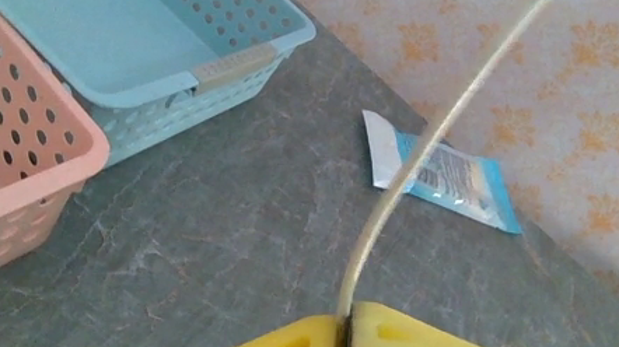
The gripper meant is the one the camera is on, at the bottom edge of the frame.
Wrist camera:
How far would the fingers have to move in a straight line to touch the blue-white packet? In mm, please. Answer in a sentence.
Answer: Right now, the blue-white packet is 445 mm from the gripper tips.
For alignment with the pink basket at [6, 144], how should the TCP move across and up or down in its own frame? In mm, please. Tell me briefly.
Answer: You'd move 177 mm to the left and 56 mm down.
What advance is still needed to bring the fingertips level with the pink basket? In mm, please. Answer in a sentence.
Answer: Projected onto the approach axis, the distance from the fingertips to the pink basket comes to 177 mm.
